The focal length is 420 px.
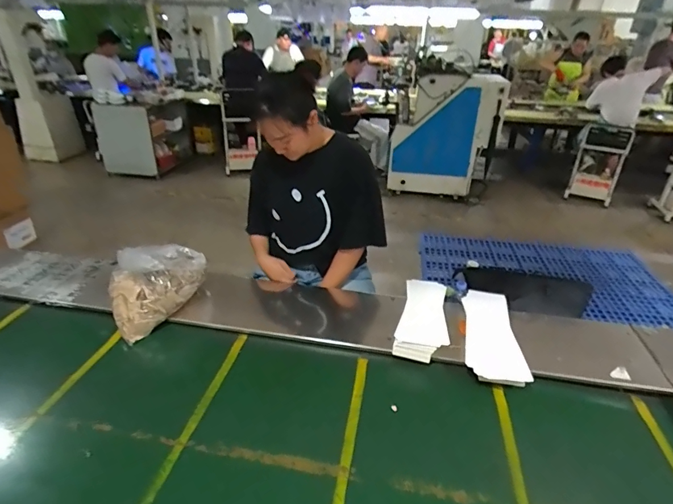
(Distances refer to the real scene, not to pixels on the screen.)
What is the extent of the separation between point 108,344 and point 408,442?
90.0 cm

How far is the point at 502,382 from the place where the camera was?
106.0 centimetres

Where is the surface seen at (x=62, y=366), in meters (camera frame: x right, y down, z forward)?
(-0.749, 0.313, 1.143)

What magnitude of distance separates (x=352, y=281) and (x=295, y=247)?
0.24 meters

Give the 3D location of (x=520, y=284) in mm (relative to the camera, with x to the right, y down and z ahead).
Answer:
(622, 110, 1413)

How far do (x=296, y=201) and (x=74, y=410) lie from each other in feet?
3.04

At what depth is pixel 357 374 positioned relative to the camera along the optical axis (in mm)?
1121

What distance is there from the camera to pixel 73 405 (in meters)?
1.22

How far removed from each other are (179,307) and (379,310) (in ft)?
2.12

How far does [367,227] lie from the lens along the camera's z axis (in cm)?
143.7

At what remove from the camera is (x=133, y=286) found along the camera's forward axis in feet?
3.99

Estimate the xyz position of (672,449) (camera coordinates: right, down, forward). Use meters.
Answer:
(0.782, 0.460, 0.974)

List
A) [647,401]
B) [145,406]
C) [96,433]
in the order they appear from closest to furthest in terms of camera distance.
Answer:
[96,433]
[647,401]
[145,406]

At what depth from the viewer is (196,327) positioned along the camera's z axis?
130.8cm

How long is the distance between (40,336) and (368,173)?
1.11 m

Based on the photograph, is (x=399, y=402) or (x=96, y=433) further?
(x=399, y=402)

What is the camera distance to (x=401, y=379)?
3.810 feet

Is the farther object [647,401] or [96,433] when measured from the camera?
[647,401]

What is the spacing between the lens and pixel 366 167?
1.39 meters

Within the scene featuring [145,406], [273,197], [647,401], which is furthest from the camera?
[273,197]

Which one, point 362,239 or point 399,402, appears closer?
point 399,402

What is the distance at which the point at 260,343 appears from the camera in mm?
1218

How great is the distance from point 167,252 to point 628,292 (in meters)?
1.84
